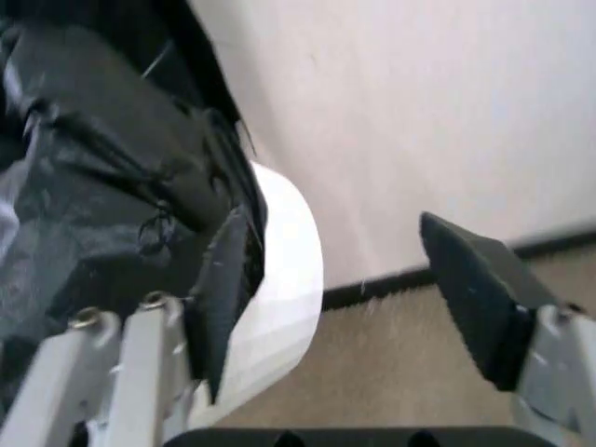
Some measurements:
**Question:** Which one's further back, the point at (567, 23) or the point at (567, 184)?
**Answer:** the point at (567, 184)

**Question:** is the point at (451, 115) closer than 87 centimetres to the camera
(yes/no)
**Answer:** yes

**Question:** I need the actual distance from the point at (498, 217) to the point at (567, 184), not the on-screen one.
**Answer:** 10.2 centimetres

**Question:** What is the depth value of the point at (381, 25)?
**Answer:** 35.9 centimetres

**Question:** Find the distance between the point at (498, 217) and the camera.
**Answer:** 53.5 centimetres

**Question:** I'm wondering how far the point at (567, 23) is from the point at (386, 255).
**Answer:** 36.6 centimetres

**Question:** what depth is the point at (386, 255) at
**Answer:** 60.8 centimetres

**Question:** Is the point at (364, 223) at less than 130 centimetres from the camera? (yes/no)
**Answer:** yes

